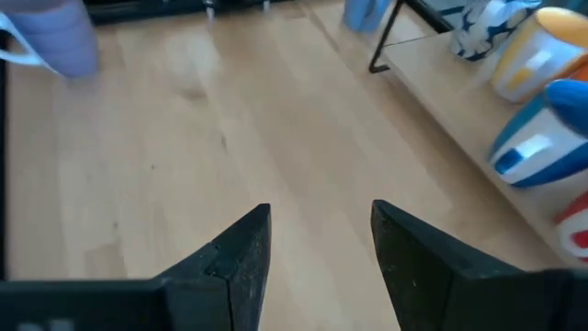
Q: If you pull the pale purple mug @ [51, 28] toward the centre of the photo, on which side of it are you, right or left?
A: right
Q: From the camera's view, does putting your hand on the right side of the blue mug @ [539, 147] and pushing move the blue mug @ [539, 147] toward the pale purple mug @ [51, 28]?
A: yes
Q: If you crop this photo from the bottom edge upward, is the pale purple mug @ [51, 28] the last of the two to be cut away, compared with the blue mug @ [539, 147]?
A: yes
